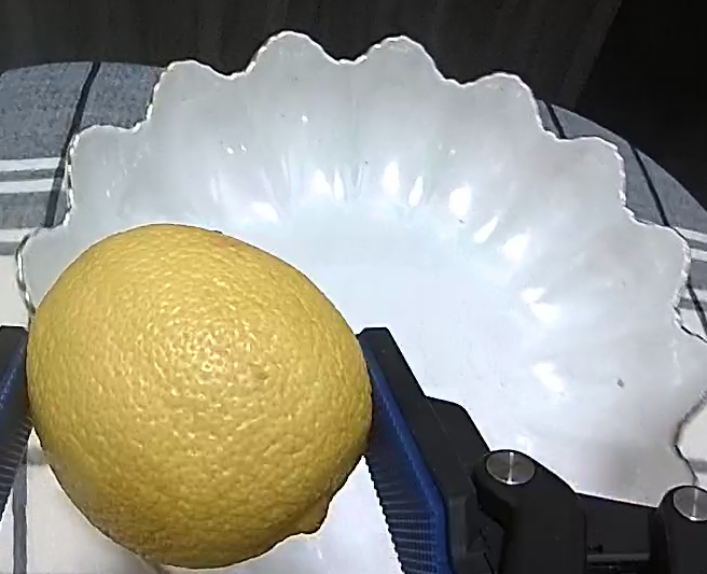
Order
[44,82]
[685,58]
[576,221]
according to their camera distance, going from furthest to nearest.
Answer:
[685,58]
[44,82]
[576,221]

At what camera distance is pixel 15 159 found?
0.320 metres

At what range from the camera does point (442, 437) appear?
0.090 metres

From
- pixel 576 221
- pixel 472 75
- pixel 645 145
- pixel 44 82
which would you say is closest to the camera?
pixel 576 221

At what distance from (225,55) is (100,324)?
786mm

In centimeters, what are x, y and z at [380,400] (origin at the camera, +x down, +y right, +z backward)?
(1.7, 0.5, -10.0)

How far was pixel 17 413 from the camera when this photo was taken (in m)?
0.092

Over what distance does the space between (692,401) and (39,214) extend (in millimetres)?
317

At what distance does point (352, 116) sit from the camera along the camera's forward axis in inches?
13.27

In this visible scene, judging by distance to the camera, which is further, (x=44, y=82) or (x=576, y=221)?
(x=44, y=82)

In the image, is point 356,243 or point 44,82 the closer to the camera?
point 356,243

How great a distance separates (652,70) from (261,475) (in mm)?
813

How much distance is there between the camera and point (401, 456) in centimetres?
9.0

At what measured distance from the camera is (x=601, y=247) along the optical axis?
31.6cm

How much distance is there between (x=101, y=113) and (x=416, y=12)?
0.561 meters

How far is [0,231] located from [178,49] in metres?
0.563

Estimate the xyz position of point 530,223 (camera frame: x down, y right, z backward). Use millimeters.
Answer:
(-30, 93, -337)

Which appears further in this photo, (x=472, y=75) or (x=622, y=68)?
(x=472, y=75)

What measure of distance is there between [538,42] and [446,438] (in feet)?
2.936

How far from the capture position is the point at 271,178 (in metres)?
0.324

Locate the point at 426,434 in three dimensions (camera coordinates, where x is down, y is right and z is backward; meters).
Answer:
(0.020, 0.011, -0.090)

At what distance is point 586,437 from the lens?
28.0 cm

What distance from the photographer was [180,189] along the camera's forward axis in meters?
0.294
